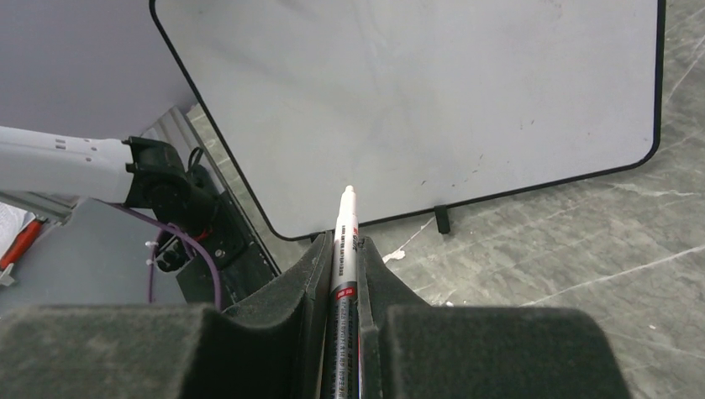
I want to know how far the surface at column 486, row 351 is from the camera. Report lengths in cm. Number only.
3.1

Compute the norm of the vector from the surface at column 324, row 224 to the surface at column 649, row 328. Report lengths in cm. Number only.
32.4

how far between the surface at column 197, row 145 and the surface at column 486, row 351
Report lengths in cm. Number only.
68.7

Estimate the distance between the camera and the surface at column 324, row 224. Report lengths in cm. Number only.
42.8

Could you tell me how far apart the surface at column 29, row 73 and the surface at column 13, row 123 really are? Report lengths in cm. Number only.
9.4

For the surface at column 8, row 181 and the surface at column 197, row 145, which is farther from the camera?
surface at column 197, row 145

